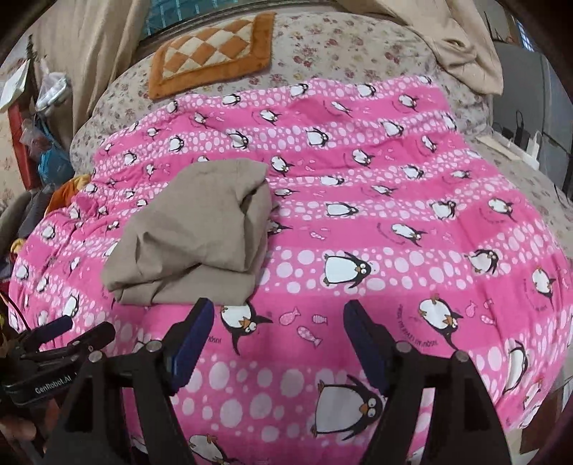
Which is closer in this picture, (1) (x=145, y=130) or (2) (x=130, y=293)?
(2) (x=130, y=293)

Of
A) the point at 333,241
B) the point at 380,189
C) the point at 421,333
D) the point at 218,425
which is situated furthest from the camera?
the point at 380,189

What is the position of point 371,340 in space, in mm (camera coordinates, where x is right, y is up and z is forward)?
(37, -38, 75)

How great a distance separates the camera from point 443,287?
0.580 ft

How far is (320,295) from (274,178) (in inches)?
13.65

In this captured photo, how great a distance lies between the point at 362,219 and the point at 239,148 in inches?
13.75

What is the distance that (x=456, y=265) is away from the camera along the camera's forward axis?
7.69 inches

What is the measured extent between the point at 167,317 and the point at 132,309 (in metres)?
0.061

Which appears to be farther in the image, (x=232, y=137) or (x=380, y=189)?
(x=232, y=137)

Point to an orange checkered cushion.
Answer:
[211,50]

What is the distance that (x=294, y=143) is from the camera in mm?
469

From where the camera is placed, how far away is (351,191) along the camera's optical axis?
0.392 m

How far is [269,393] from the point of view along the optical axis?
5.62 inches

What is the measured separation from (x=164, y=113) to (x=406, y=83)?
685 mm

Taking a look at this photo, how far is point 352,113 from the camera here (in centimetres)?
42.5

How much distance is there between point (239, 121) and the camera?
471mm

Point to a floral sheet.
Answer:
[340, 57]

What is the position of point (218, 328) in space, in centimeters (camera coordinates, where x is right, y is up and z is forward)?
(-5.5, -7.9, 18.9)

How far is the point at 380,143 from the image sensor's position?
1.398 ft
